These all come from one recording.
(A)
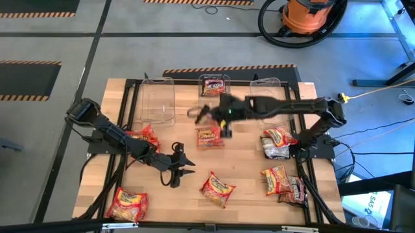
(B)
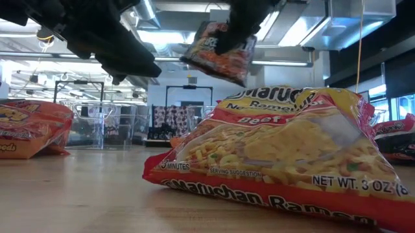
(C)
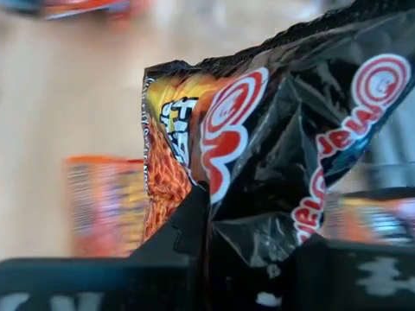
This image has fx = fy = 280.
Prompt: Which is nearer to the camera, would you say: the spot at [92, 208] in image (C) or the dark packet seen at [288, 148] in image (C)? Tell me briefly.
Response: The dark packet seen at [288, 148] in image (C).

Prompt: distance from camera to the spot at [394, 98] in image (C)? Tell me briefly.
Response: That's 68 millimeters.

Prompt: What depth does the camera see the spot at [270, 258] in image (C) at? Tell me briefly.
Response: Its depth is about 63 millimeters.

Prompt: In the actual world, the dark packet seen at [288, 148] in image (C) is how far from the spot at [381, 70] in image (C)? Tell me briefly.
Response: My estimate is 26 millimeters.

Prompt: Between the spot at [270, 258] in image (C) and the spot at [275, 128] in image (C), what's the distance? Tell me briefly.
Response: I get 30 millimeters.

